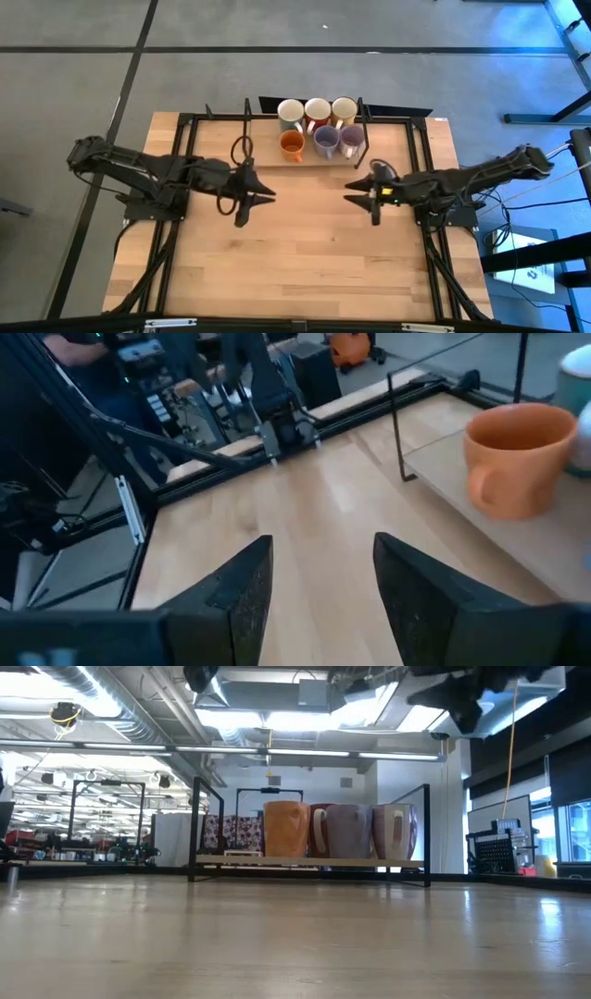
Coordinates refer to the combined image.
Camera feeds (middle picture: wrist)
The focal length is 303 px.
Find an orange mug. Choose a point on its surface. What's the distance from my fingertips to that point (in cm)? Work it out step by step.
Where the fingertips would meet: at (324, 551), depth ≈ 10.9 cm
Orange mug: at (517, 458), depth ≈ 25.9 cm
Forward = object depth - fingertip depth = 25.9 - 10.9 = 15.0 cm
Right of the fingertips ≈ 18.3 cm
Down from the fingertips ≈ -5.5 cm
Straight-line distance = √(forward² + right² + down²) = √(15.0² + 18.3² + (-5.5)²) = 24.3 cm
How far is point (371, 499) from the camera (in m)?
0.487
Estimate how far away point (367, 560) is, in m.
0.399
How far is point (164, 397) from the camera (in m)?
1.847
